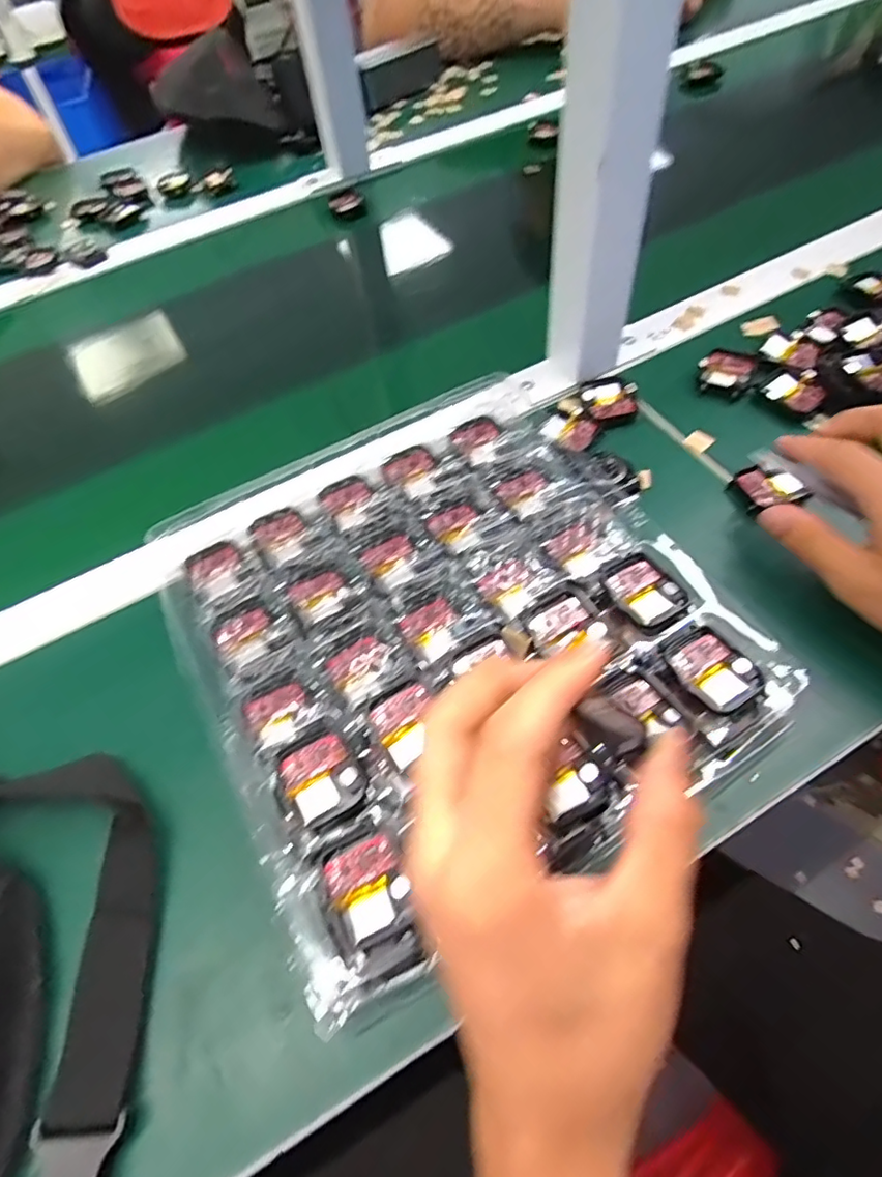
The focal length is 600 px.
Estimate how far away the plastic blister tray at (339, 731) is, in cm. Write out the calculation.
Edges: (304, 990), (809, 676)
Physical size ~ 34.2 cm
Size in the image = sqrt((809 - 304)**2 + (990 - 676)**2) = 595 px
Distance from the camera = focal length * physical size / size in the image = 600 * 34.2 / 595 = 34.5 cm
